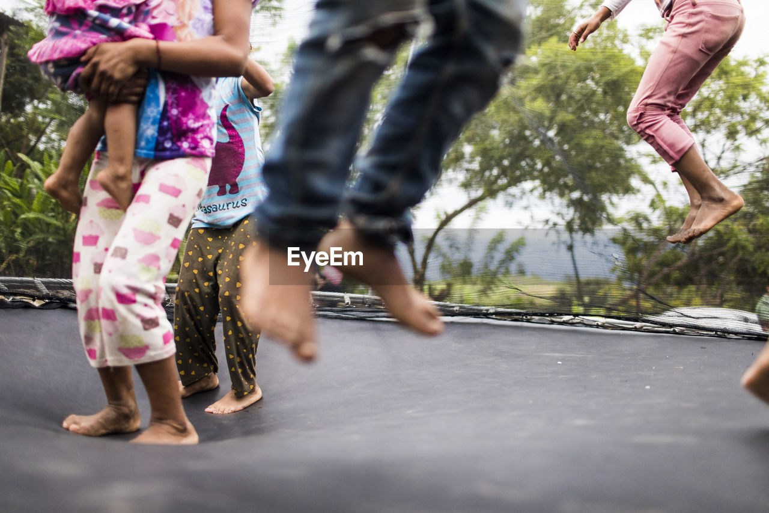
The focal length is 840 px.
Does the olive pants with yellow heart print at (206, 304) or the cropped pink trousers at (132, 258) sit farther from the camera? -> The more distant is the olive pants with yellow heart print.
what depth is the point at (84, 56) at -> Maybe 1.73 m.
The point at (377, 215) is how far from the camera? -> That's 1.45 m.
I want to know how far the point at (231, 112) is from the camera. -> 2.40 m from the camera.
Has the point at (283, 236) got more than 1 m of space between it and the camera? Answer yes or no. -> Yes
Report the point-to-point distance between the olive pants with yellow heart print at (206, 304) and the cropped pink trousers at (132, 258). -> That's roughly 0.71 m.
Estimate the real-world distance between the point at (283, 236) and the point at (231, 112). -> About 1.07 m, straight-line.
